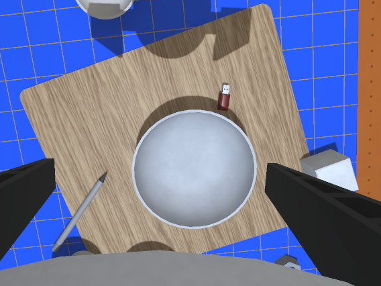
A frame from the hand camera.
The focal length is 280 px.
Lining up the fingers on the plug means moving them 8 cm right and 1 cm up.
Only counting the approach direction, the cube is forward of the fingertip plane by 21 cm.
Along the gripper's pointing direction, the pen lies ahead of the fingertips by 25 cm.
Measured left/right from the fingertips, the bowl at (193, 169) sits 4 cm right.
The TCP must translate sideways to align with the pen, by 12 cm left.
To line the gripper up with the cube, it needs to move 21 cm right.
